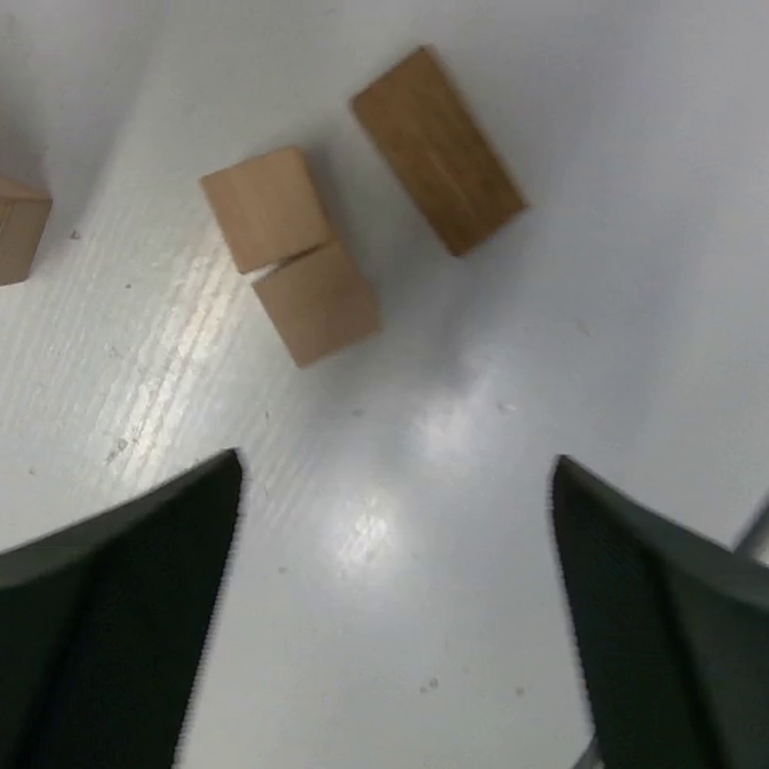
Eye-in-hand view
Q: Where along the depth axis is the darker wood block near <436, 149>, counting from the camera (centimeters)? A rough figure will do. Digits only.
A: 20
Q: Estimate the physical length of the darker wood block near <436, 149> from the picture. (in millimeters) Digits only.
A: 60
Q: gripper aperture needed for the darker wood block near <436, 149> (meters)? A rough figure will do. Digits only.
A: 0.03
